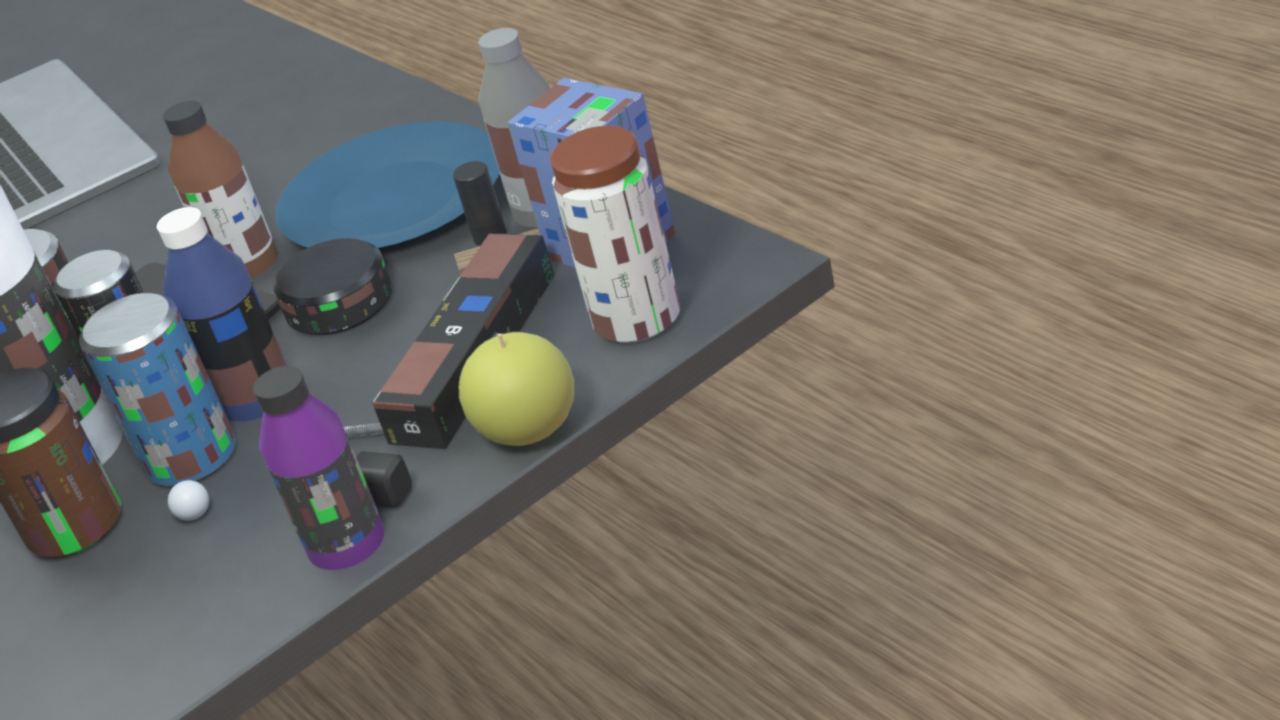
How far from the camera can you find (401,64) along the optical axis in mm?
3161

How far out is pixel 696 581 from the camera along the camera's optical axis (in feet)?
6.38

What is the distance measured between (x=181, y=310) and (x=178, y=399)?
0.07 m

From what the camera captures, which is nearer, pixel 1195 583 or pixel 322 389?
pixel 322 389

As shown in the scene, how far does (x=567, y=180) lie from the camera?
44.20 inches

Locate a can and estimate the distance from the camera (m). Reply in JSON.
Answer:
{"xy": [158, 388], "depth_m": 1.124}

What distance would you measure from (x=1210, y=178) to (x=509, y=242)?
4.627ft

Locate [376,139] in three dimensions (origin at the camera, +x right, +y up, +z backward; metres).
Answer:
(-0.228, 0.191, -1.485)

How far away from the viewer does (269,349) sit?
120.7cm

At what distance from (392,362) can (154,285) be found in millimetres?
261

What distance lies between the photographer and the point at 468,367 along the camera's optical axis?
1.11 metres

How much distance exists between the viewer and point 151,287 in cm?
137.9

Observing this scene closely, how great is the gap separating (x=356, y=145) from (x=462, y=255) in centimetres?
22.9

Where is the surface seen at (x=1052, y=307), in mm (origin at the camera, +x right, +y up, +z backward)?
(530, 67, -2203)

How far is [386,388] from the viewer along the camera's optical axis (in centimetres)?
115.1

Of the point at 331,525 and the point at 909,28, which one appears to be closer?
the point at 331,525

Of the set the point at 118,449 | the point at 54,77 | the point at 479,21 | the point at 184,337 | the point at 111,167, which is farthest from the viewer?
the point at 479,21

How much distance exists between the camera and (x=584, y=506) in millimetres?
2085

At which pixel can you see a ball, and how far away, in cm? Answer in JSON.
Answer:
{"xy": [188, 500], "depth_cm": 112.7}
